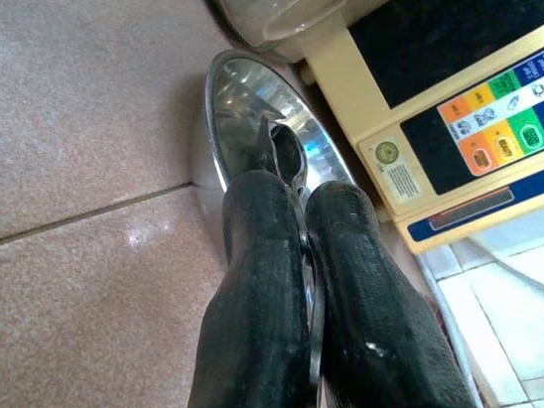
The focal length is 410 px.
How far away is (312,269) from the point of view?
0.072 meters

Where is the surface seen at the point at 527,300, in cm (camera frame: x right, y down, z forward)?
(32.1, 12.1, 50.4)

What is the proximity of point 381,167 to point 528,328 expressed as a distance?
33.7cm

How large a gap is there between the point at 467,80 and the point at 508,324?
35.8 cm

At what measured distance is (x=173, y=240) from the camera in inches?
5.94

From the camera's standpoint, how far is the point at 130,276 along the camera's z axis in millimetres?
128

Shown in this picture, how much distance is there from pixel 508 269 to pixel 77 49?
1.743 ft

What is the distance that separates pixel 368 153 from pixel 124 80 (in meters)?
0.242

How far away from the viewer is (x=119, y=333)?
117 millimetres

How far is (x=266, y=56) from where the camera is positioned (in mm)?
307

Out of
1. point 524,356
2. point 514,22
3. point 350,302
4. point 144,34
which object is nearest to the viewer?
point 350,302

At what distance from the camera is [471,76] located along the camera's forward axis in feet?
1.028

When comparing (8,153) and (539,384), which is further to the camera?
(539,384)

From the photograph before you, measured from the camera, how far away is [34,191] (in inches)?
4.42

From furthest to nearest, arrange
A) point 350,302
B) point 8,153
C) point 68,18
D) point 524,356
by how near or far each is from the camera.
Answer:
1. point 524,356
2. point 68,18
3. point 8,153
4. point 350,302

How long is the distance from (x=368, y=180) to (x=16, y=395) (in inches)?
13.13

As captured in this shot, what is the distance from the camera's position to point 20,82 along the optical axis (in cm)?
12.3

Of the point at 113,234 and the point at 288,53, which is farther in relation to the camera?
the point at 288,53

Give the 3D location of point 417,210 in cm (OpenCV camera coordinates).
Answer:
(13.0, 0.6, 35.8)

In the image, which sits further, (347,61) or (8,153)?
(347,61)

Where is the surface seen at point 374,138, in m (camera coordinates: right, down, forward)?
(0.090, -0.058, 0.351)

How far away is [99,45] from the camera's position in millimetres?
161

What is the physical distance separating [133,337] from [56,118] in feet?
0.243
